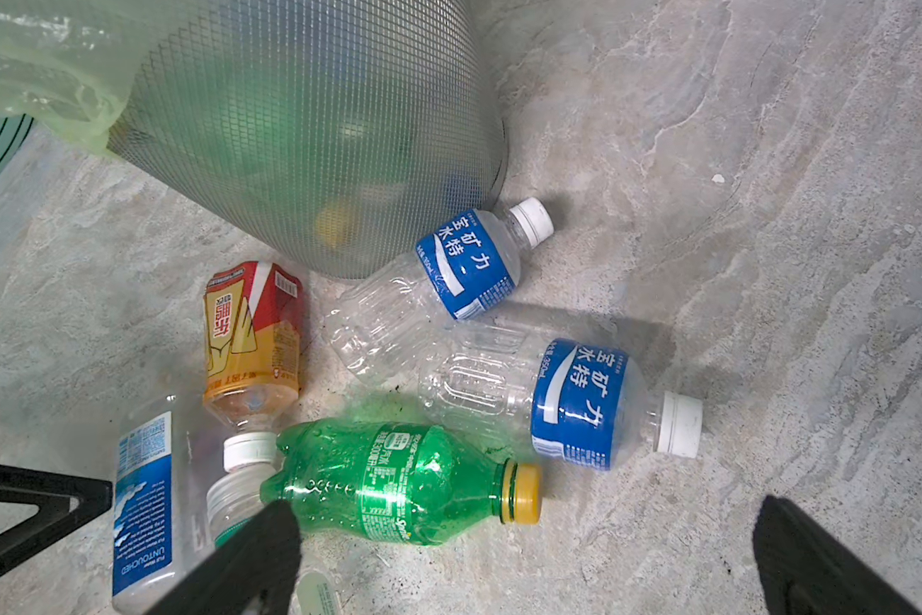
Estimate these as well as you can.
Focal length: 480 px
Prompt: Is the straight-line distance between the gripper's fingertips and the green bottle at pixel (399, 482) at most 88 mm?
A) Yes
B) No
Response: B

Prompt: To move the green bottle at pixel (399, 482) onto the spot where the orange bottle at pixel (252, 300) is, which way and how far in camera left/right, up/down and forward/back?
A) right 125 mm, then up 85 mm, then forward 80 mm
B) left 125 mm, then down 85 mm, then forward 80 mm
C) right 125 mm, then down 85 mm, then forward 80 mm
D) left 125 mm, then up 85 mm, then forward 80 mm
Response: D

